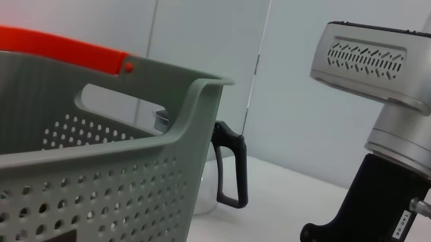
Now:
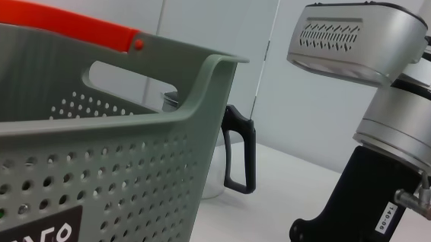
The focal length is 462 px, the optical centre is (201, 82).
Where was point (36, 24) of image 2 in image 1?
[28, 50]
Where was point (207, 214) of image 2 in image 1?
[201, 229]
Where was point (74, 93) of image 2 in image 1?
[67, 116]
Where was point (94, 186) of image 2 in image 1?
[88, 211]
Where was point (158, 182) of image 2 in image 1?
[150, 203]
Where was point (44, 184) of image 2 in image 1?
[40, 211]
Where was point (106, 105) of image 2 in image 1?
[99, 127]
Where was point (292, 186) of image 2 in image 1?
[284, 199]
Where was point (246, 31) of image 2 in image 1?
[235, 47]
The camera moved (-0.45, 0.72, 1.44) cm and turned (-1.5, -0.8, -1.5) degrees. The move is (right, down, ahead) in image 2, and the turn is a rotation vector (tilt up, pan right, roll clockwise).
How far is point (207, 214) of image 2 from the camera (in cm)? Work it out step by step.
Same point in image 1: (201, 229)
Lens distortion: small
Without the rotation = (201, 229) rotated by (1.5, 0.8, 1.5) degrees = (204, 216)
Parallax in x = 204 - 207 = -3 px, too small to triangulate
Estimated depth ≈ 53.8 cm
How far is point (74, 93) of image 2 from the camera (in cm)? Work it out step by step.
Same point in image 1: (67, 116)
Lens distortion: small
Without the rotation = (67, 116) rotated by (1.5, 0.8, 1.5) degrees = (73, 100)
Parallax in y = 100 - 93 = 7 px, too small to triangulate
Estimated depth ≈ 44.2 cm
